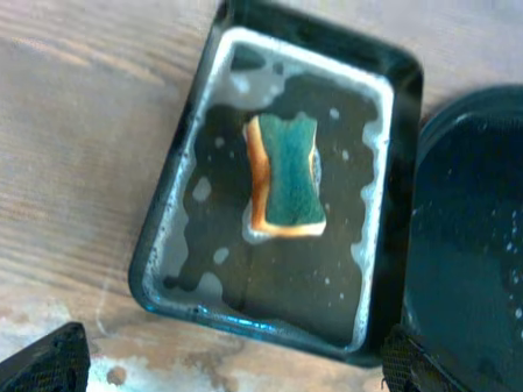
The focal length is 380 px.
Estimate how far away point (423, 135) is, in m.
0.34
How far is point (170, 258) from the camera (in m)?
0.28
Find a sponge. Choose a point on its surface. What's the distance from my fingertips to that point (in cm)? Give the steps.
Where the fingertips would meet: at (233, 343), depth ~ 9.5 cm
Sponge: at (287, 207), depth ~ 27.7 cm
Forward = object depth - fingertip depth = 27.7 - 9.5 = 18.2 cm
Right of the fingertips ~ 3.7 cm
Down from the fingertips ~ -3.6 cm
Total distance = sqrt(forward**2 + right**2 + down**2) = sqrt(18.2**2 + 3.7**2 + (-3.6)**2) = 18.9 cm
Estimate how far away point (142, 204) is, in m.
0.29
